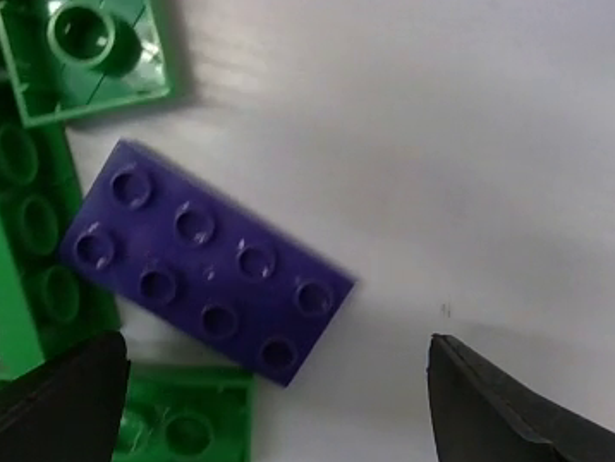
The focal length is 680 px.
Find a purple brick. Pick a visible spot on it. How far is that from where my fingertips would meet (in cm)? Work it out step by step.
Where the fingertips would meet: pixel (273, 351), depth ≈ 14.9 cm
Purple brick: pixel (203, 265), depth ≈ 15.1 cm
Ahead = object depth - fingertip depth = 15.1 - 14.9 = 0.2 cm
Right of the fingertips ≈ -1.6 cm
Down from the fingertips ≈ -1.9 cm
Straight-line distance = sqrt(ahead^2 + right^2 + down^2) = sqrt(0.2^2 + (-1.6)^2 + (-1.9)^2) = 2.5 cm
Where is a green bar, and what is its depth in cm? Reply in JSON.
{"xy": [12, 225], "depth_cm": 13.8}
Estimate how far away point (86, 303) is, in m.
0.158
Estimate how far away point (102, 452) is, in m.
0.133
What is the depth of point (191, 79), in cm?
15.6
